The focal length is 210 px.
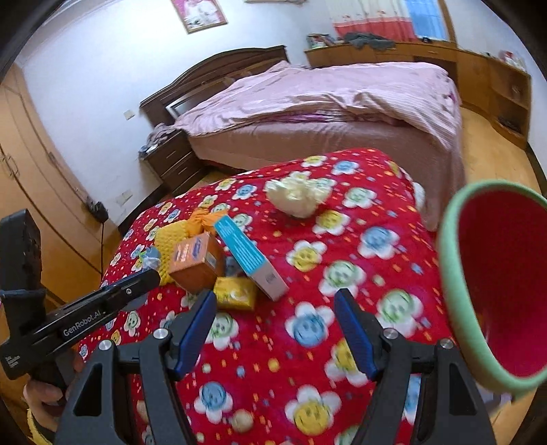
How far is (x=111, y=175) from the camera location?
4.890ft

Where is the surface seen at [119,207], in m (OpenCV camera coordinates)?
(-1.537, -0.305, 1.653)

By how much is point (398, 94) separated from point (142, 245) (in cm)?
81.1

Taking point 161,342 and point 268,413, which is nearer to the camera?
point 161,342

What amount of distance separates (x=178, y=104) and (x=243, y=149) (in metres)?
1.177

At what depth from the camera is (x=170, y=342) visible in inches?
2.72

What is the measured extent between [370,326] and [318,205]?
0.192 metres

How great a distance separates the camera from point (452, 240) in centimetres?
13.2

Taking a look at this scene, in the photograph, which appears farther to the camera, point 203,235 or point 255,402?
point 203,235

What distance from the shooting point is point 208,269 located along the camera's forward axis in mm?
198

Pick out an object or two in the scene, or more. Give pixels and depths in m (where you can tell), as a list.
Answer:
- blue-topped box (250, 257): 0.167 m
- green-rimmed red bin (496, 284)
- crumpled cream paper (294, 195): 0.224 m
- yellow packet (236, 293): 0.187 m
- orange box (193, 260): 0.196 m

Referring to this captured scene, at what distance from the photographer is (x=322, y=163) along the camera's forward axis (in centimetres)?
31.3

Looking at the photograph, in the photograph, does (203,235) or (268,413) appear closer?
(268,413)

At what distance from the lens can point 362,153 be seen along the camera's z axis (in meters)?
0.298

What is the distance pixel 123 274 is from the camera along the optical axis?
12.44 inches

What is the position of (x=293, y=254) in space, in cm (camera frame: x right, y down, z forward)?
(2.0, 1.7, 21.6)

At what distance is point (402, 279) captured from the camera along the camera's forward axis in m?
0.152

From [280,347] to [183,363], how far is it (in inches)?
4.35
